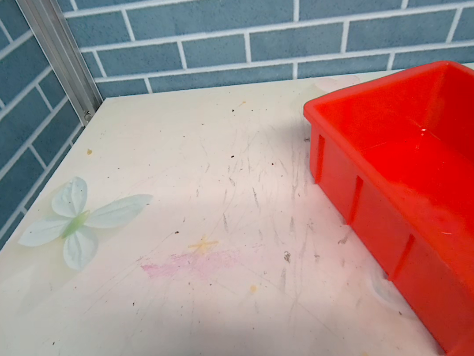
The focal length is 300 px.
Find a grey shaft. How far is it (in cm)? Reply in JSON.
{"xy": [68, 66], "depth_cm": 40.9}
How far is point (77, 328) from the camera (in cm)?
20.7
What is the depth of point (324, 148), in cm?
22.5
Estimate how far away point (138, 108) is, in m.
0.405
